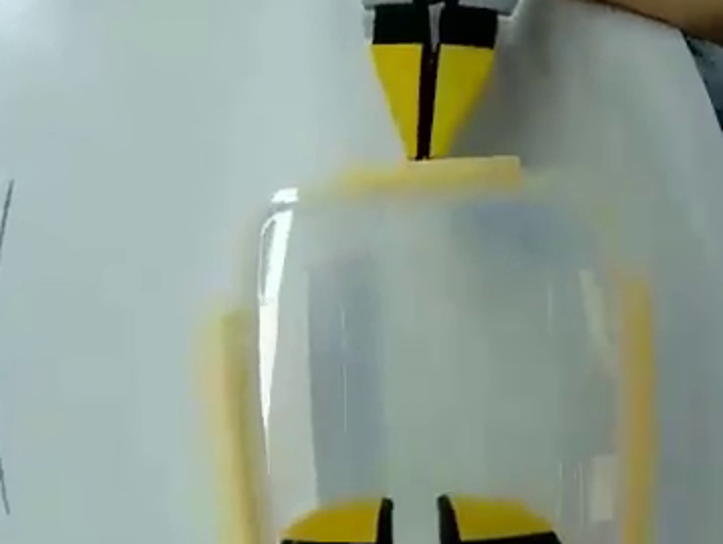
Query: Is the spot at (645, 444) more in the foreground than the spot at (162, 387)?
1: Yes
2: No
Result: 1
Query: Tell me the distance from the viewpoint to the spot at (401, 442).
1: 923 mm
2: 197 mm
3: 427 mm
4: 91 mm
Result: 2
Query: How far apart are the spot at (162, 387) and the spot at (401, 442) in real space, point to point?
1: 141 mm
2: 67 mm
Result: 1
Query: Give me the range from the camera to the spot at (436, 514).
1: 187 mm
2: 894 mm
3: 409 mm
Result: 1
Query: Compute the norm of the vector from the spot at (661, 218) to the spot at (436, 514).
1: 206 mm
2: 125 mm
3: 339 mm
4: 76 mm
Result: 1
